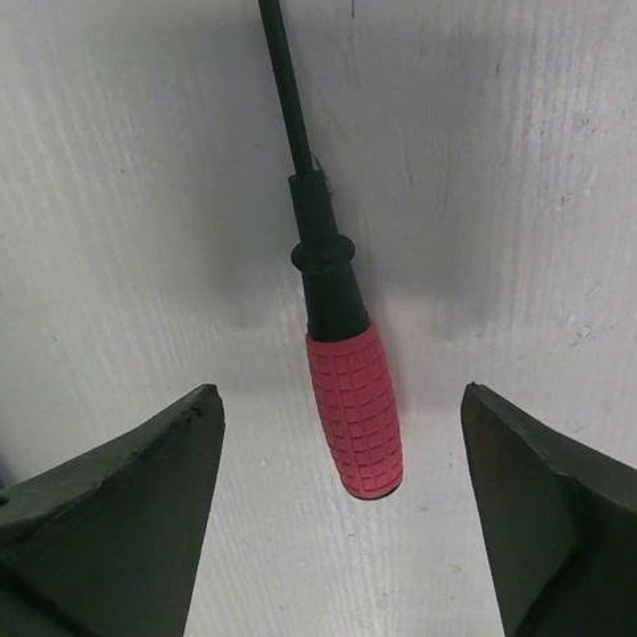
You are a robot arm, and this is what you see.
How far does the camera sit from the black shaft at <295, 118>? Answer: The depth of the black shaft at <295, 118> is 13.4 centimeters.
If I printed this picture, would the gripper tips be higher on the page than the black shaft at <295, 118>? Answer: No.
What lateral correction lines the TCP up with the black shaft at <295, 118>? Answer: Laterally, the black shaft at <295, 118> lies away from the gripper tips by 1.1 centimeters left.
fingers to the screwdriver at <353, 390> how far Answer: The gap between the jaw tips and the screwdriver is about 0.6 centimeters.
